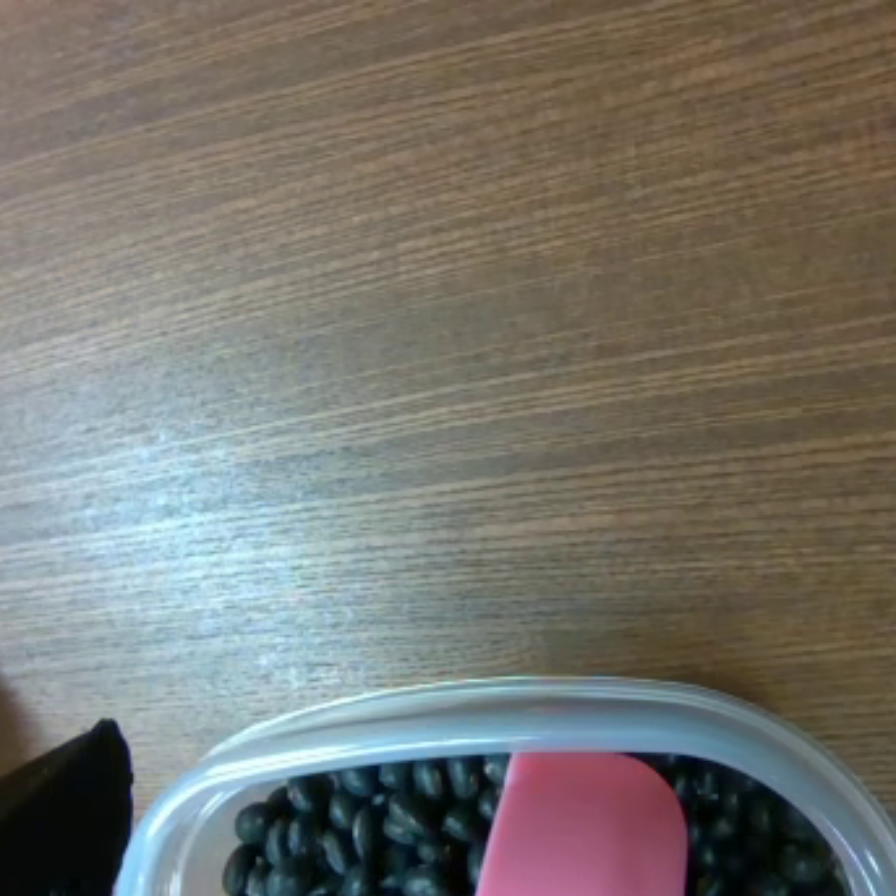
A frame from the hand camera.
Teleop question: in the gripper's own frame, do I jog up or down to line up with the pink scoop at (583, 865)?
It's down.
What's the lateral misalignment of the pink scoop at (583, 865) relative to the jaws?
It's 7 millimetres to the right.
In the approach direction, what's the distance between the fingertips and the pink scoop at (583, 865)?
Around 32 millimetres forward.
